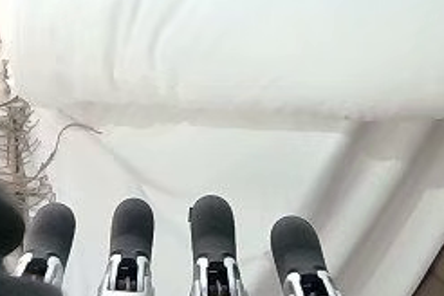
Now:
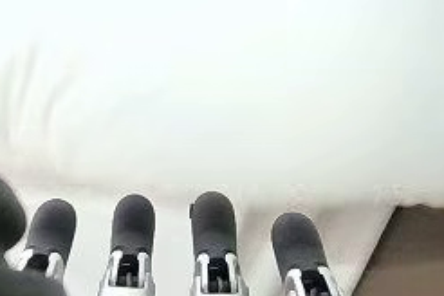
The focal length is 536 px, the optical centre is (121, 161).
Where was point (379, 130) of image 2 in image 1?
out of view
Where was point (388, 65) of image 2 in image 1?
out of view
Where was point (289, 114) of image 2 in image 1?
[407, 22]
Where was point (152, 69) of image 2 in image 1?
out of view
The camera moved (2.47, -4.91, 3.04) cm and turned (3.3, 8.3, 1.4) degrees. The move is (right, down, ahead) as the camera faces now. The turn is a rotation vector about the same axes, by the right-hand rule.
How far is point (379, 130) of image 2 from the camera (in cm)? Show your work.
In image 1: out of view, so can't triangulate
Depth ≈ 37.3 cm
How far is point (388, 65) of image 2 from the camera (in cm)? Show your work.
In image 1: out of view, so can't triangulate
Depth ≈ 36.9 cm
